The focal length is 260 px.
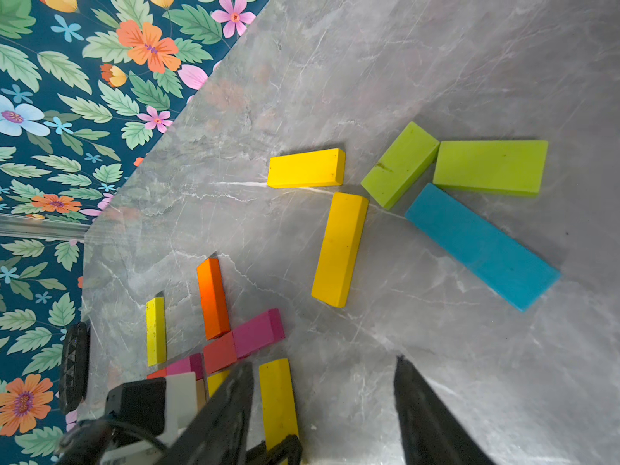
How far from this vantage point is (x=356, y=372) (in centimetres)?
21.6

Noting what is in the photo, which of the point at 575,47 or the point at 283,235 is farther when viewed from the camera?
the point at 283,235

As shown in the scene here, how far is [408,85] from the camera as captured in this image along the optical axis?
0.720 feet

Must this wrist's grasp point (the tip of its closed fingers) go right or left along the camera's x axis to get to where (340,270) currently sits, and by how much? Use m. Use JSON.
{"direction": "right", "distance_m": 0.025}

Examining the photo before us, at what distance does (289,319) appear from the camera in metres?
0.26

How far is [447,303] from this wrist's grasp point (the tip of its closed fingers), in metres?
0.13

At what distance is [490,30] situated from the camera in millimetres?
187

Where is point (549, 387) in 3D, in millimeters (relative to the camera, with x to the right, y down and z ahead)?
(136, 82, 148)

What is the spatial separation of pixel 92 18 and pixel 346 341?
0.48m

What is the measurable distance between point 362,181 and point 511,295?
12.5 centimetres

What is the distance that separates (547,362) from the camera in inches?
5.89

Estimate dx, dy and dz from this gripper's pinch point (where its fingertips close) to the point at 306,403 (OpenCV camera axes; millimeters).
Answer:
(-4, 97, 145)

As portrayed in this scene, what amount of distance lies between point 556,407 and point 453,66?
22.0 centimetres

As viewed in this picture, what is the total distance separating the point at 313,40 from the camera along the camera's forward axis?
0.29 metres

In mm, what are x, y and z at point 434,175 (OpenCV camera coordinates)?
(89, -38, 185)

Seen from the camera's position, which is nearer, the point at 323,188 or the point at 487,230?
the point at 487,230

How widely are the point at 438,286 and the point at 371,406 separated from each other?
10.2cm

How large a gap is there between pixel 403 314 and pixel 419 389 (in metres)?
0.13

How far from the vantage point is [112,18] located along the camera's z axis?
0.34 m

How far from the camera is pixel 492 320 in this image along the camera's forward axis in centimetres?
16.7

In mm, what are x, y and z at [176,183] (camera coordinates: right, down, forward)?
(-226, -79, 443)

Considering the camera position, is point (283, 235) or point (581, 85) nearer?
point (581, 85)

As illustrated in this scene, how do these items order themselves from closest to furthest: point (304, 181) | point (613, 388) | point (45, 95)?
point (613, 388), point (304, 181), point (45, 95)

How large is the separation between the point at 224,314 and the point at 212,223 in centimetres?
12.0

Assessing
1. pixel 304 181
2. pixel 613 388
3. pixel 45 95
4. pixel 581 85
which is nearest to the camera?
pixel 613 388

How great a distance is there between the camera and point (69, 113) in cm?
44.3

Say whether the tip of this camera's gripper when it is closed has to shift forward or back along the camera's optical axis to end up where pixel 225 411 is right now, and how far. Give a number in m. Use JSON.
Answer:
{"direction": "back", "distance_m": 0.024}
